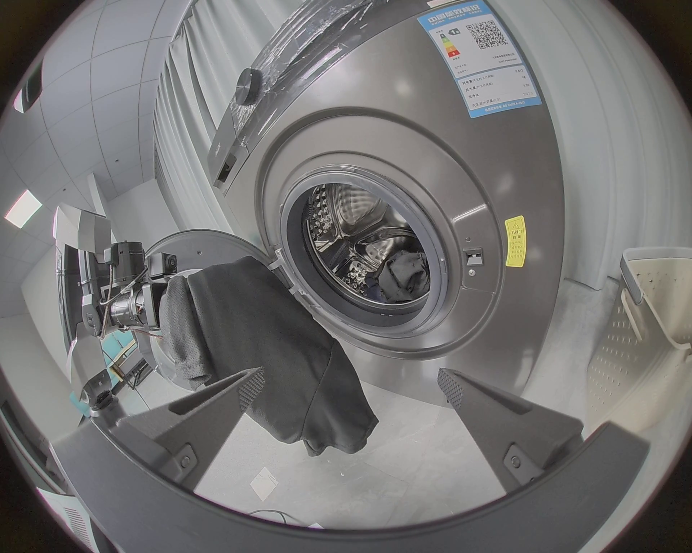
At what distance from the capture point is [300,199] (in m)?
0.30

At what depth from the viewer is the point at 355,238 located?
65.5 centimetres

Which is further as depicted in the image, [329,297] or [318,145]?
[329,297]

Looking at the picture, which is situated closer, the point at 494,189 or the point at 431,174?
the point at 494,189

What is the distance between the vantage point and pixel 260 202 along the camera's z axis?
0.35 metres

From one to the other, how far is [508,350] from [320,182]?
1.212 ft

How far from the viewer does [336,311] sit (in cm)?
44.1

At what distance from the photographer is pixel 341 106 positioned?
6.28 inches

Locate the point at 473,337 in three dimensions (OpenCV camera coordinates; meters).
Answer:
(0.194, 0.094, 0.244)

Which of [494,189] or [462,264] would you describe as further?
[462,264]

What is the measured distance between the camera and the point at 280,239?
38.1 centimetres

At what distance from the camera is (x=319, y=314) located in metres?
0.49

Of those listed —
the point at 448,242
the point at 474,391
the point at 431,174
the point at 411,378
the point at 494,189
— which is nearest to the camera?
the point at 474,391

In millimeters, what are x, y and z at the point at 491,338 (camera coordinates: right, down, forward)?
(211, 90, 224)

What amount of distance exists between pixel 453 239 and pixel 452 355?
0.21 metres

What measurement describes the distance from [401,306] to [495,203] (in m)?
0.29

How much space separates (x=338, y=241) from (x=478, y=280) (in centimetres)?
50.3

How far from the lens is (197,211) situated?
1459mm

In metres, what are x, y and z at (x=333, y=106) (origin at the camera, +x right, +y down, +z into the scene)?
(-0.014, -0.189, 0.164)

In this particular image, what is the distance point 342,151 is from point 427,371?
1.417 ft

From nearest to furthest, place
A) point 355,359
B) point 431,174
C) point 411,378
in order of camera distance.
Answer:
point 431,174, point 411,378, point 355,359

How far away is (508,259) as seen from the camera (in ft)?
0.52

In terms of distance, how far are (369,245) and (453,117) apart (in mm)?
532
